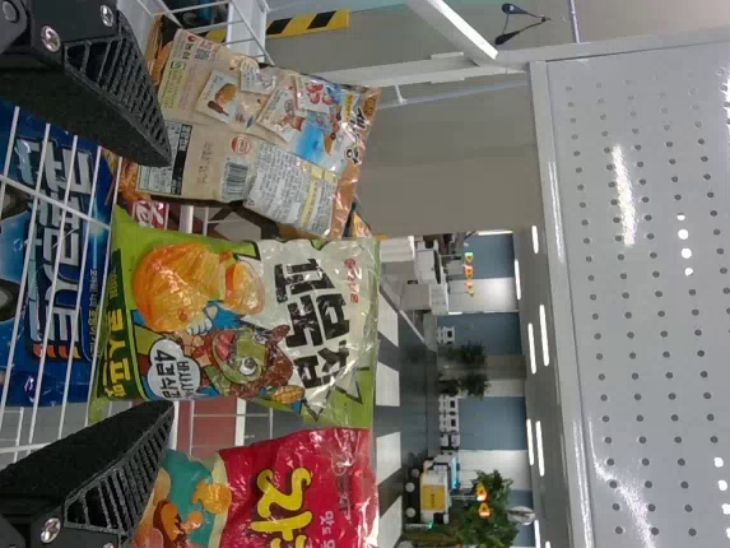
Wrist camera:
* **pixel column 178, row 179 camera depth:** 40.7 centimeters
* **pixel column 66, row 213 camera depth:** 41.3 centimeters
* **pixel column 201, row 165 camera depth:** 40.4 centimeters
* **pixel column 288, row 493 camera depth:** 36.3 centimeters
